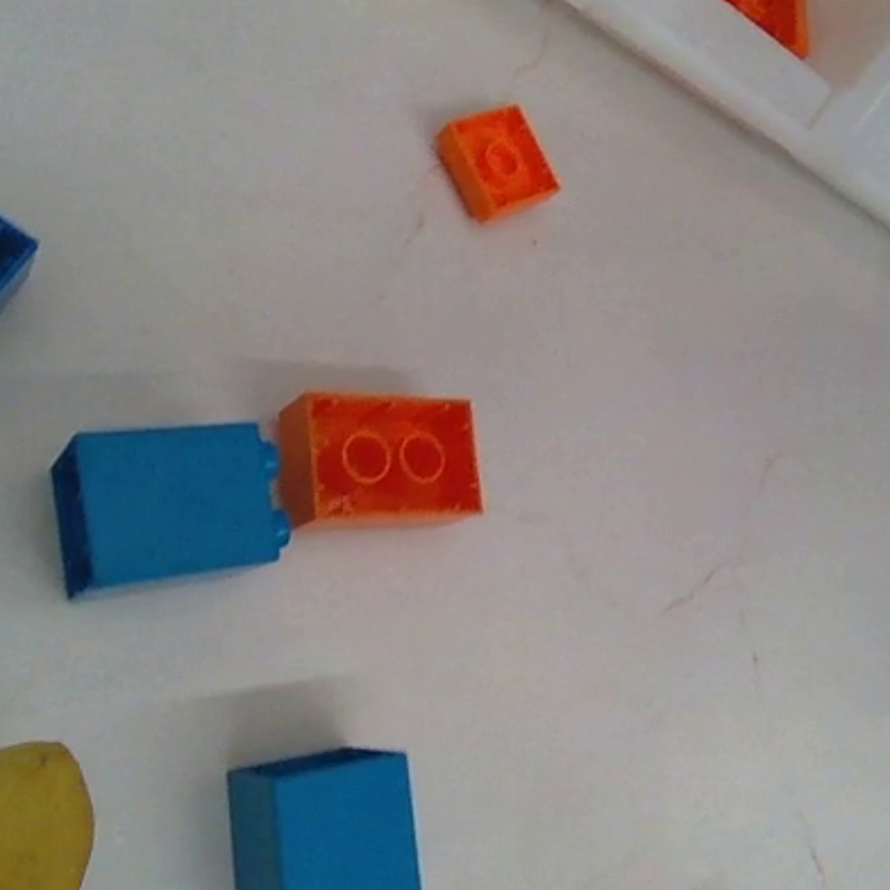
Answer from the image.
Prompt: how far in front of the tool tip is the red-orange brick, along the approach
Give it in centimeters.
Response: 13.5 cm

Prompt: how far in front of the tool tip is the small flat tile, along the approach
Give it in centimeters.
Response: 23.4 cm

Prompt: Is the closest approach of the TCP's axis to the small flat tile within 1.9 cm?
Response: nope

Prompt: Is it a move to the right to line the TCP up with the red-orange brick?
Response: nope

